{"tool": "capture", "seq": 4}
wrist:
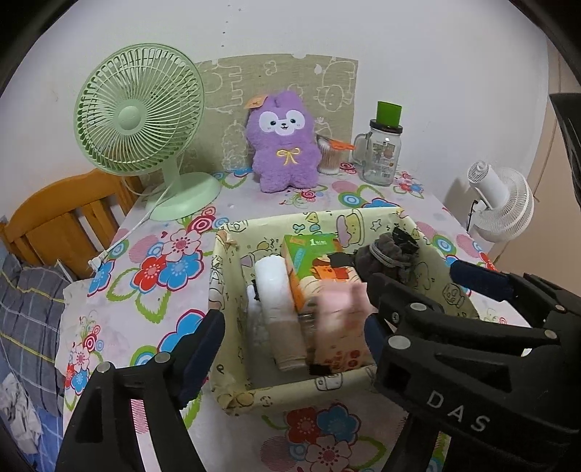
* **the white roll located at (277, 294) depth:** 174 mm.
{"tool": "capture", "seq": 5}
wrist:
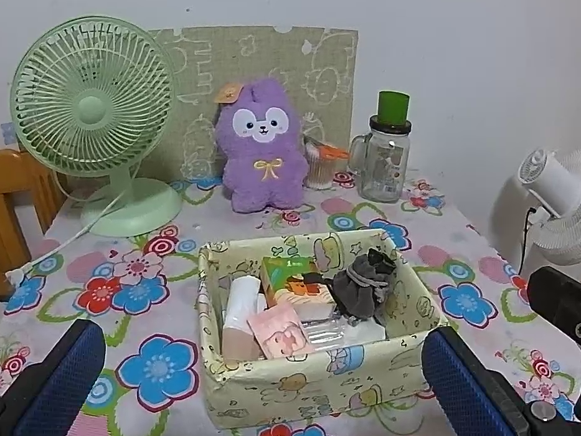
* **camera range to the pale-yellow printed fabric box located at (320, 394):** 274 mm.
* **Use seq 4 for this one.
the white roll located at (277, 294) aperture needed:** 25 mm.
